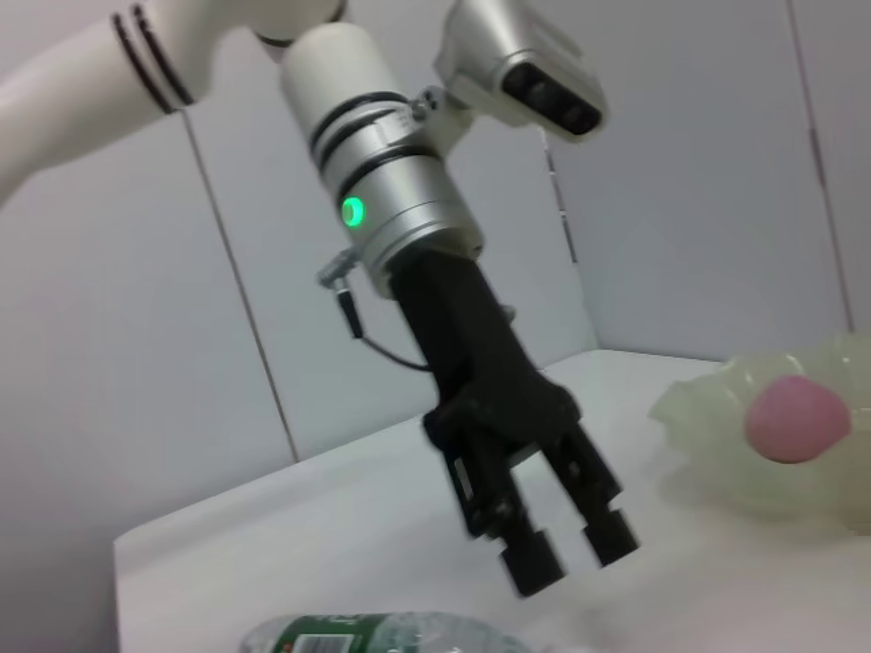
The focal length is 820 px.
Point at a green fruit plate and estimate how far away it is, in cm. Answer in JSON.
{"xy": [735, 436], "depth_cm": 59.3}
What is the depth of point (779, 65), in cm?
66.4
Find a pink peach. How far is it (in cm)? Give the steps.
Position in the image: (796, 415)
Edges: (754, 448), (833, 391)
Size in the image = √((833 - 754)² + (448 - 391)²) = 97 px
Physical size ≈ 6.3 cm
Depth = focal length · physical size / size in the image = 820 · 6.3 / 97 = 53.3 cm
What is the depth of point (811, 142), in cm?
65.8
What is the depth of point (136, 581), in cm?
69.9
